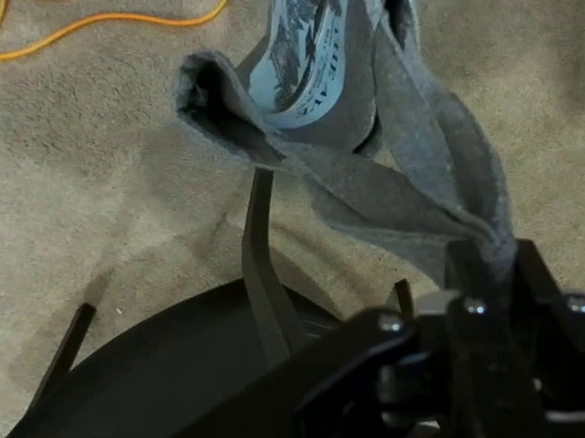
Is pixel (563, 168) further back in the scene than the chair seat at pixel (176, 401)? Write 1 for yes and 0 for no.
=> 1
What's the z-distance of the straps at pixel (424, 171) from the camera?
=> Roughly 0.17 m.
please estimate depth for pixel (139, 388)
=> Roughly 0.75 m.
Pixel (197, 262) is how far from the camera?
=> Roughly 1.21 m.
Next, the distance between the chair seat at pixel (176, 401) and the straps at pixel (424, 171).
=> Roughly 0.65 m.
